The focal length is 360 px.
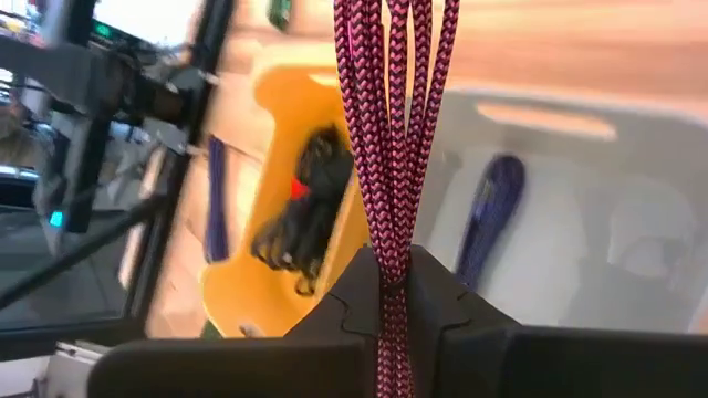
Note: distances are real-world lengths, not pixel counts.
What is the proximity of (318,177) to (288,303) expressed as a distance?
0.121m

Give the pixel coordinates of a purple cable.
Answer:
[487, 216]

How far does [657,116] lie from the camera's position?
0.556ft

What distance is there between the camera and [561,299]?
18.3 cm

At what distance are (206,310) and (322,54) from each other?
25.8 cm

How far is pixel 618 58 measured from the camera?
0.184 m

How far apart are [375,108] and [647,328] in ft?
0.545

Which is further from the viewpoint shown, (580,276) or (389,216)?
(580,276)

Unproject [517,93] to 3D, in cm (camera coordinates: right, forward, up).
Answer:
(10.1, 21.5, 6.5)

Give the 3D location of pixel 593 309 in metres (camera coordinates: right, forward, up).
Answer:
(0.118, 0.172, -0.052)

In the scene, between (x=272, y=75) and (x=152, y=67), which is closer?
(x=272, y=75)

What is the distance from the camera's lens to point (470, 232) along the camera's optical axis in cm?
21.7

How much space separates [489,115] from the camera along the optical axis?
0.747ft

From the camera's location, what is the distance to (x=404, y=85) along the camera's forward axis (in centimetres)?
8.8

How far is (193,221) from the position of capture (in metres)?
0.503

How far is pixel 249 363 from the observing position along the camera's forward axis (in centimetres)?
3.5

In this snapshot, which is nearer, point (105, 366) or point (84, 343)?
point (105, 366)

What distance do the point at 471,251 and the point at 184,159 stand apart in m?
0.462
